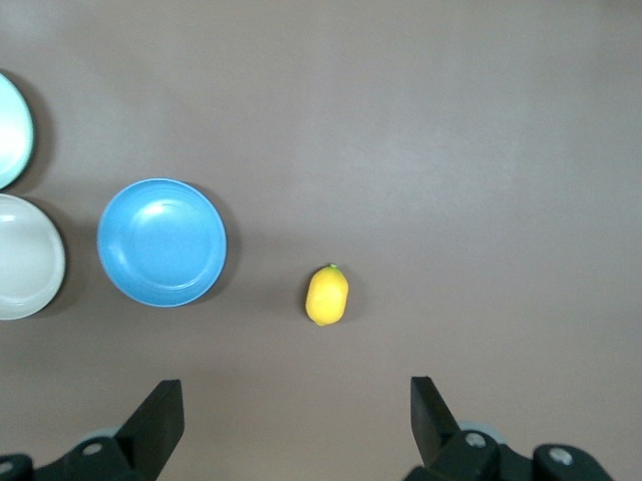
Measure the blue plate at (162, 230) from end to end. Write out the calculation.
Actual size ≈ 20.3 cm
Edges: (97, 242), (226, 242)
Size in pixels = 226 − 97 = 129 px
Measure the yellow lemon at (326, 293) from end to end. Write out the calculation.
Actual size ≈ 9.2 cm
Edges: (321, 325), (332, 264)
Size in pixels = √((332 − 321)² + (325 − 264)²) = 62 px
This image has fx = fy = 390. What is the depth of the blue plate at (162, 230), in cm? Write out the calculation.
Distance from the camera = focal length × actual size / size in pixels = 390 × 20.3 / 129 = 61.4 cm
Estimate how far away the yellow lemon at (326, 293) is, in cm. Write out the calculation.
Distance from the camera = focal length × actual size / size in pixels = 390 × 9.2 / 62 = 57.9 cm
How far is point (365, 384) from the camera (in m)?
0.64
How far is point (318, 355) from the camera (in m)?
0.63
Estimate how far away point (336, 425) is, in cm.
64.7
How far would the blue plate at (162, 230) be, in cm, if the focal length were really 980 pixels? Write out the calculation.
Distance from the camera = focal length × actual size / size in pixels = 980 × 20.3 / 129 = 154.2 cm
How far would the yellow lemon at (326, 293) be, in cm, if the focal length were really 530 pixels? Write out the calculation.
Distance from the camera = focal length × actual size / size in pixels = 530 × 9.2 / 62 = 78.6 cm
